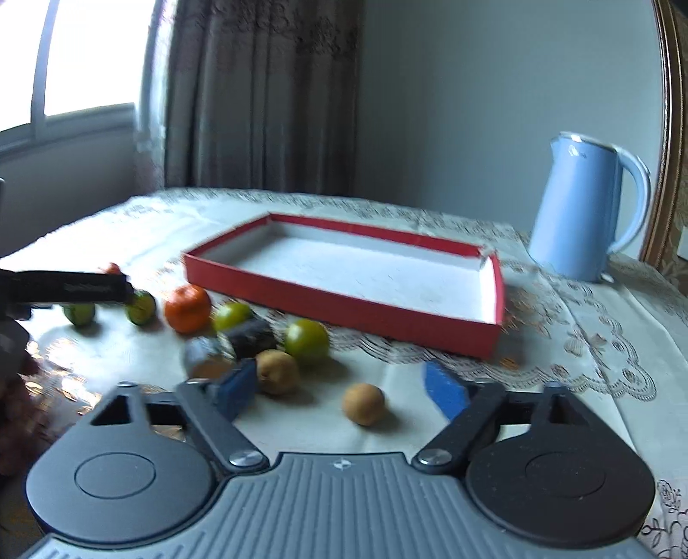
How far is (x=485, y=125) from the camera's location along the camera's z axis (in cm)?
98.3

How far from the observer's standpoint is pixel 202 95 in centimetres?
74.8

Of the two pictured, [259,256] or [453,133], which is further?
[453,133]

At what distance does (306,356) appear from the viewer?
215 millimetres

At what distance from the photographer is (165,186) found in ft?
2.643

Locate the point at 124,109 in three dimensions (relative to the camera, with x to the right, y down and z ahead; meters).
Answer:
(-0.693, -0.566, 0.739)

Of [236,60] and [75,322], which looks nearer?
[75,322]

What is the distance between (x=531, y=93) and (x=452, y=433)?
4.025 feet

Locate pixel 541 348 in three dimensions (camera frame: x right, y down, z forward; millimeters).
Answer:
(189, 58, 257)

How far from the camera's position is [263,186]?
1.068m

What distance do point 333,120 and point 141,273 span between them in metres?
1.171

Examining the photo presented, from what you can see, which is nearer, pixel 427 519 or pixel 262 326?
pixel 427 519

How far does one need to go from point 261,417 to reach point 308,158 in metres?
1.243

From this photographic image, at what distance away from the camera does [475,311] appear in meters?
0.305

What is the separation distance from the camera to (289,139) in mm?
1059

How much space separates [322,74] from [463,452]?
54.28 inches

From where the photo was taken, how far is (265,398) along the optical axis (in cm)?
19.6

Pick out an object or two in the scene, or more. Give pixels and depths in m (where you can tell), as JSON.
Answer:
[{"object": "small round brown fruit", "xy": [363, 404], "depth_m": 0.175}, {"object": "white floor", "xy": [344, 266], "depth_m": 0.379}, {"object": "pale embroidered tablecloth", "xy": [429, 413]}, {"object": "blue kettle", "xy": [580, 211], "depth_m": 0.385}, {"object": "orange mandarin", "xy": [187, 308], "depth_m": 0.237}]
